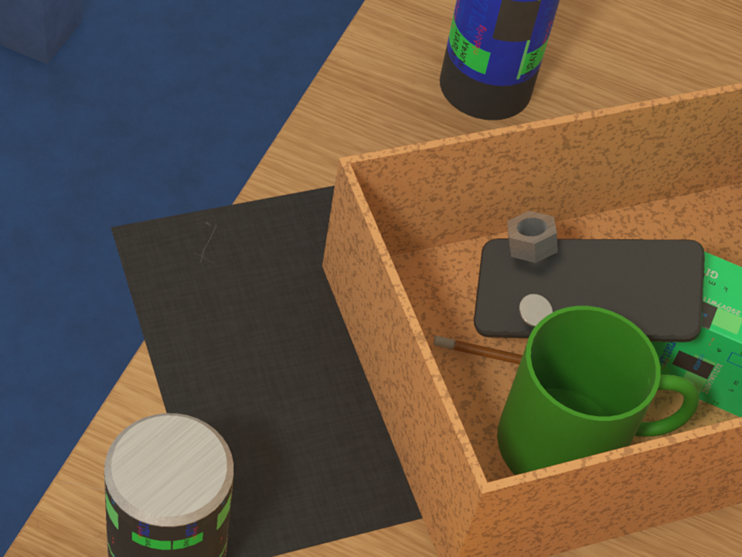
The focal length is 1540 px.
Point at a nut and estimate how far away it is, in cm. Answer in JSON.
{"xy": [532, 237], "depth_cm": 104.3}
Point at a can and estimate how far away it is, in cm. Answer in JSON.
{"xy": [168, 489], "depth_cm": 87.4}
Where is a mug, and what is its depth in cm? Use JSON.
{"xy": [586, 381], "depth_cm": 105.6}
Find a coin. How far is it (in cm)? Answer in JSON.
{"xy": [534, 309], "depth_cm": 103.5}
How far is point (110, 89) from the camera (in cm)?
240.0
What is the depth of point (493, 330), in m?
1.04
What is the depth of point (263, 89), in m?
2.44
